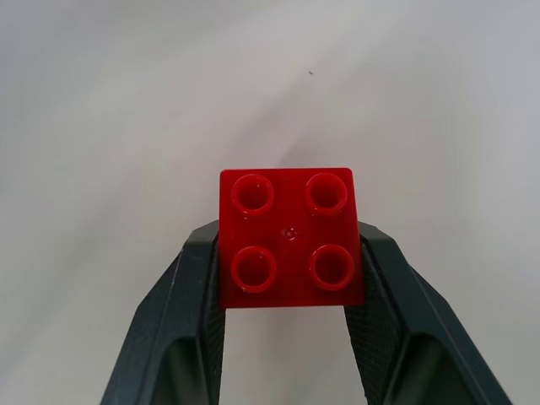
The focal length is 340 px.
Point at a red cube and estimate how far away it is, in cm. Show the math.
Location: (289, 246)
Opposite edges: (218, 239), (358, 236)
Size in pixels = √((358 − 218)² + (239 − 236)²) = 140 px
Real size ≈ 3.2 cm
Distance from the camera = focal length × real size / size in pixels = 340 × 3.2 / 140 = 7.8 cm
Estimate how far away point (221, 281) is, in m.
0.075
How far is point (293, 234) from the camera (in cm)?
7.6
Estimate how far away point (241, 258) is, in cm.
7.2
